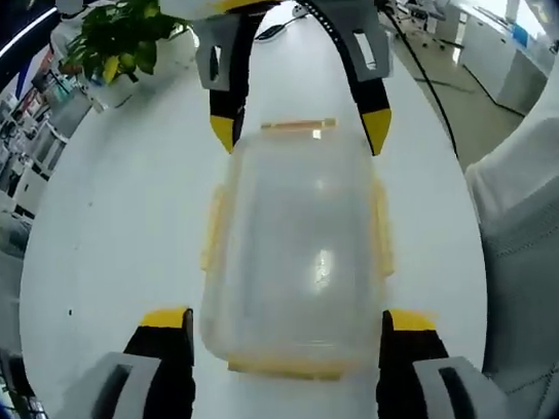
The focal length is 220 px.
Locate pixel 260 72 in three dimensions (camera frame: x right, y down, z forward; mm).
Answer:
(-39, -264, 358)

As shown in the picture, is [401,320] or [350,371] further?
[350,371]

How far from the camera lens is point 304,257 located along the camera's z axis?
0.556ft

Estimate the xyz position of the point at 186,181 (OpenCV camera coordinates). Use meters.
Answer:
(-0.123, -0.037, 0.267)

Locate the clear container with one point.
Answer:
(297, 243)

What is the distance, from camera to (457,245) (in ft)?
0.528

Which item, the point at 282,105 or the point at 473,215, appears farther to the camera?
the point at 282,105

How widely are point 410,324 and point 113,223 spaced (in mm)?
379

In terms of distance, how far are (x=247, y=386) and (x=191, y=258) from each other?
14.3 cm

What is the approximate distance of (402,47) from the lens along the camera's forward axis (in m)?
1.640

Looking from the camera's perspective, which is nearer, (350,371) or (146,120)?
(350,371)

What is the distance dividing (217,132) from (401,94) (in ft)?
0.922

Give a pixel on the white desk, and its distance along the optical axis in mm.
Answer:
(117,224), 267 mm

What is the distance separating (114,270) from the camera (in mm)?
232

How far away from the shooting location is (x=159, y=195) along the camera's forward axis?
10.55 inches

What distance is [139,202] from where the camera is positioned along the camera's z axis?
10.77 inches

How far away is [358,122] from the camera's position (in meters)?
0.251

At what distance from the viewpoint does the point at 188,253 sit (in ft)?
0.720

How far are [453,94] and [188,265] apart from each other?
7.159 feet
